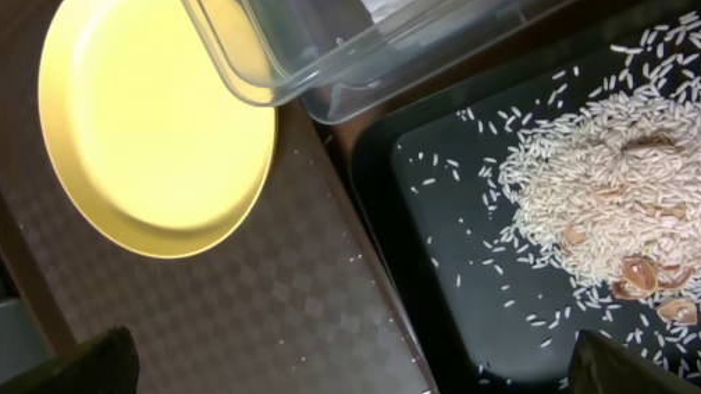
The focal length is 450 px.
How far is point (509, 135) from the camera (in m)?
0.227
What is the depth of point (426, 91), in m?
0.238
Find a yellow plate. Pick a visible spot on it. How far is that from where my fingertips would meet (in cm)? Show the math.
Where the fingertips would meet: at (346, 368), depth ≈ 9.5 cm
Yellow plate: at (162, 146), depth ≈ 30.4 cm
Ahead = object depth - fingertip depth = 30.4 - 9.5 = 20.9 cm
Right of the fingertips ≈ -12.5 cm
Down from the fingertips ≈ -7.3 cm
Straight-line distance = sqrt(ahead^2 + right^2 + down^2) = sqrt(20.9^2 + (-12.5)^2 + (-7.3)^2) = 25.4 cm
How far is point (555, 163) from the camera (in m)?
0.221
